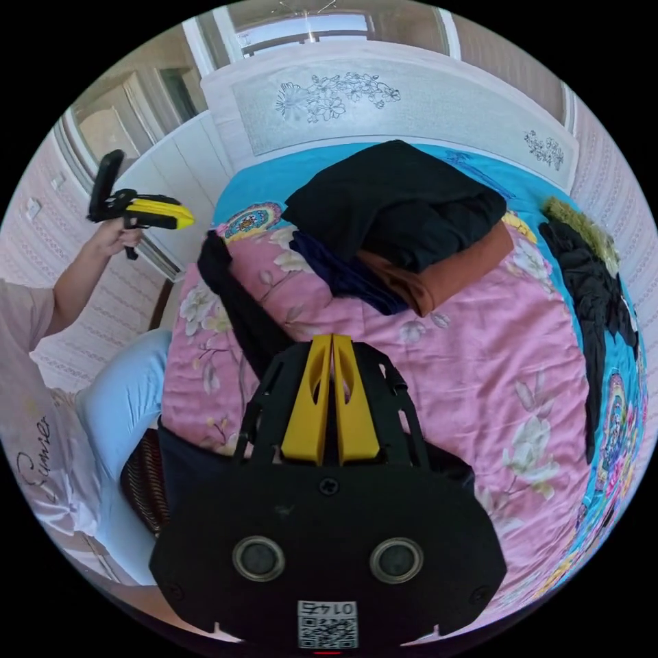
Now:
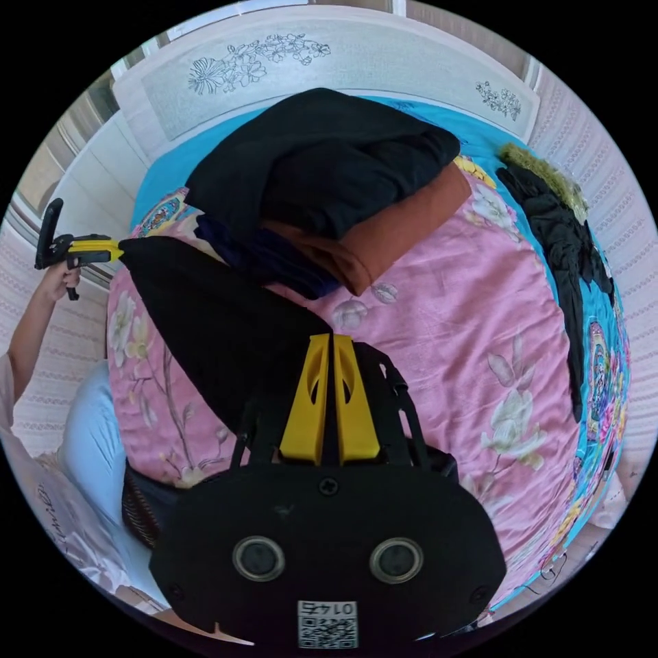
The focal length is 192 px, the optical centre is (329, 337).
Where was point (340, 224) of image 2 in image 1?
[422, 263]
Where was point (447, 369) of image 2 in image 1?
[481, 387]
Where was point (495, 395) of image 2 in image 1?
[518, 416]
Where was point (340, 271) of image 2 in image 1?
[412, 297]
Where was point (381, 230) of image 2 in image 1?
[444, 271]
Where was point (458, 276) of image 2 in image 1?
[497, 315]
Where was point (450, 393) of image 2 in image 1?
[482, 407]
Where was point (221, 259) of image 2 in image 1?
[312, 271]
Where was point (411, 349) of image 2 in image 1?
[456, 365]
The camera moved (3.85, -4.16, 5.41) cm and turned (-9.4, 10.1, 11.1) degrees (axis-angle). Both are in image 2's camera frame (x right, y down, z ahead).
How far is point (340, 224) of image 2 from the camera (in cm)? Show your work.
In image 1: (422, 263)
Lens distortion: too large to triangulate
Estimated depth: about 12.5 cm
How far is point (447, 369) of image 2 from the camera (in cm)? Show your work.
In image 1: (481, 387)
Lens distortion: too large to triangulate
Estimated depth: about 18.3 cm
